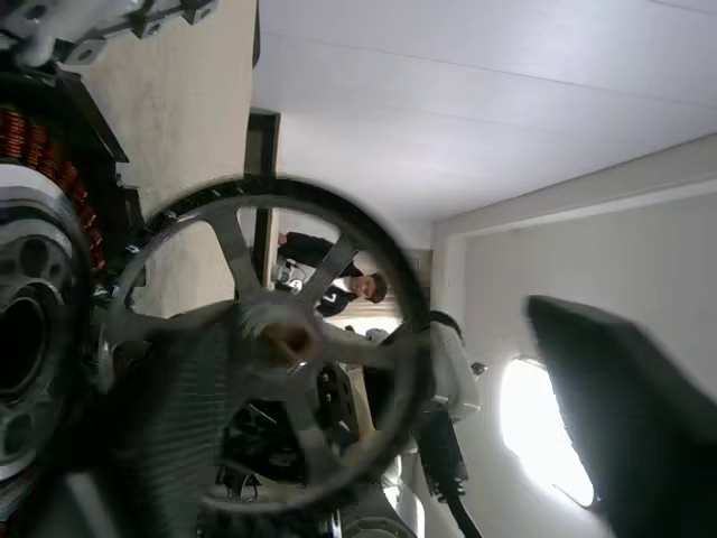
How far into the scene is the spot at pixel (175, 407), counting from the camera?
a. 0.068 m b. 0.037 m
a. 0.068 m
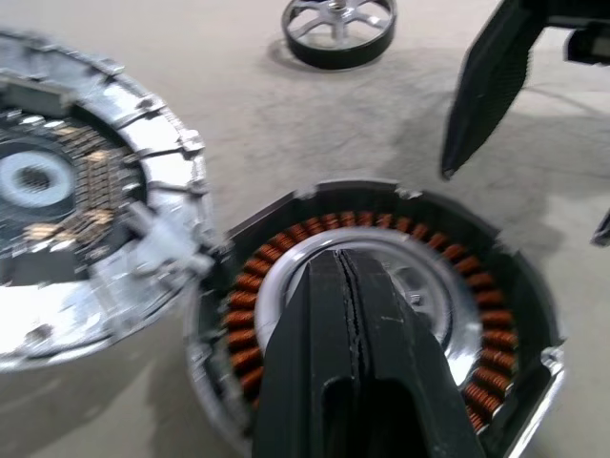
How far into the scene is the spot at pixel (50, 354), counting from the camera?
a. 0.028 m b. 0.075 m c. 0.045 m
b. 0.075 m
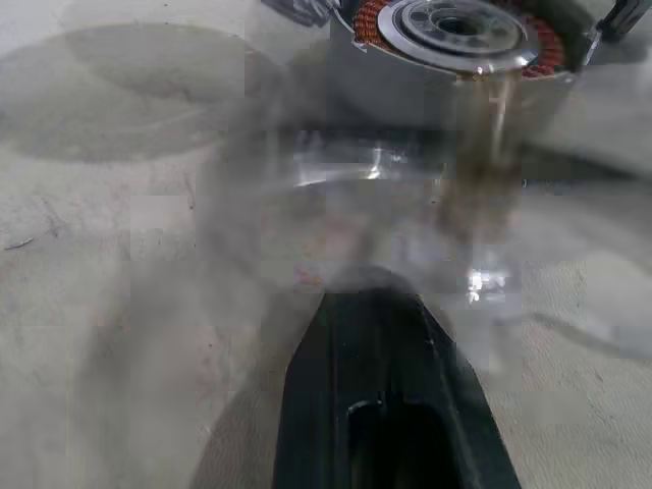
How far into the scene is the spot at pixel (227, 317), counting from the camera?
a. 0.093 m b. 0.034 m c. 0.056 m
a. 0.093 m
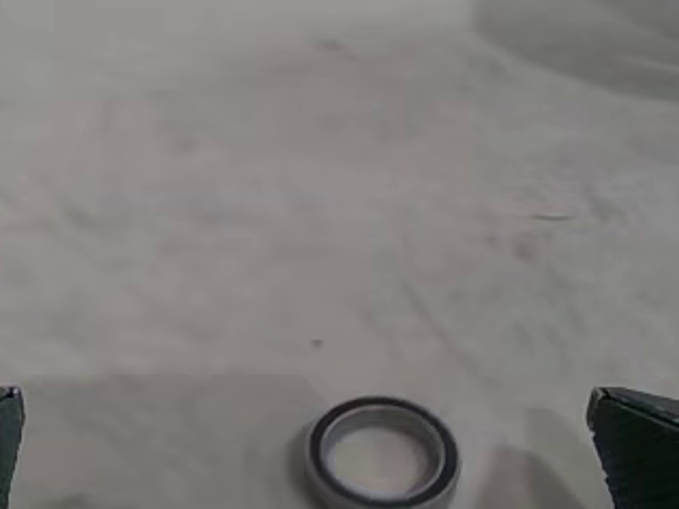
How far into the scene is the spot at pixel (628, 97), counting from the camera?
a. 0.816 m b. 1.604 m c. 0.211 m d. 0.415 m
c. 0.211 m
